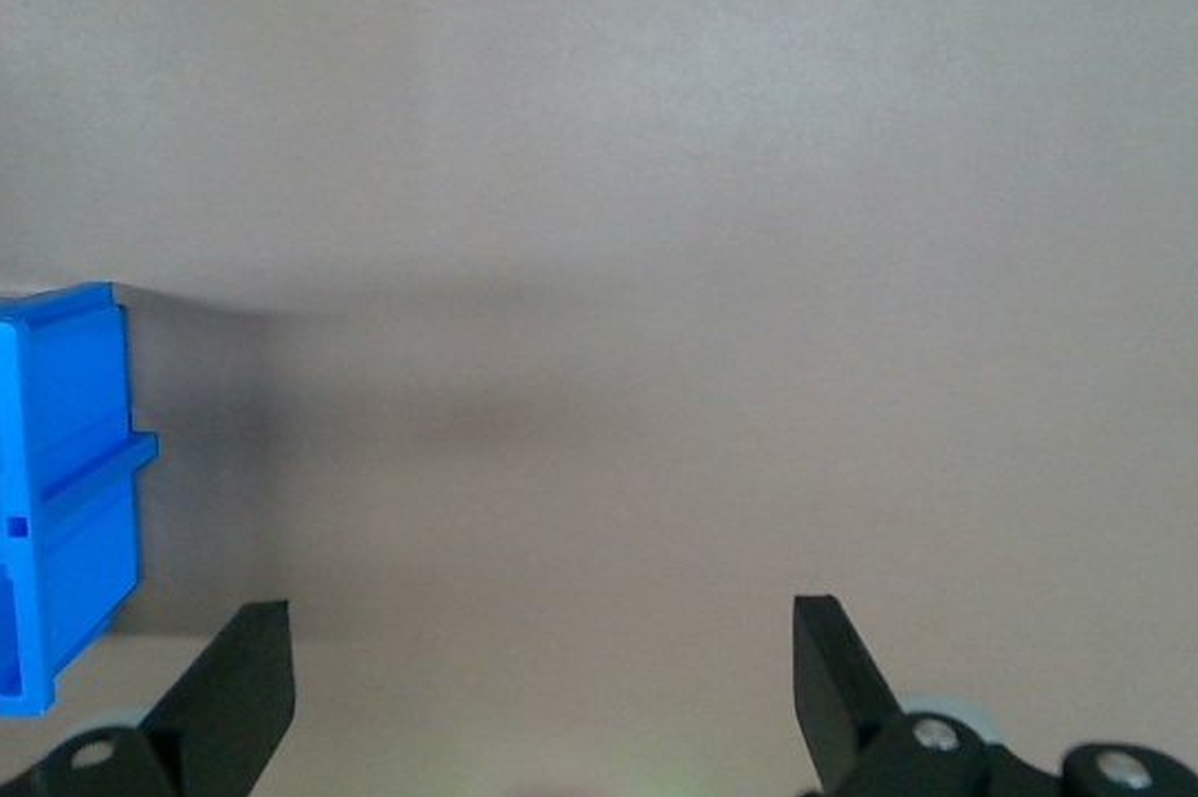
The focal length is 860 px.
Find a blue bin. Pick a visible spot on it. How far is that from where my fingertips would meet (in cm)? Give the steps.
Where the fingertips would meet: pixel (543, 611), depth: about 16.4 cm
Blue bin: pixel (14, 450), depth: about 48.6 cm
Ahead = object depth - fingertip depth = 48.6 - 16.4 = 32.2 cm
Right of the fingertips: about -32.6 cm
Down from the fingertips: about 2.6 cm
Total distance = sqrt(ahead^2 + right^2 + down^2) = sqrt(32.2^2 + (-32.6)^2 + 2.6^2) = 45.9 cm
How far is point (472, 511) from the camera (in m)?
0.66
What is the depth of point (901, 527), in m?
0.66
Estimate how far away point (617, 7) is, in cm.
59.5
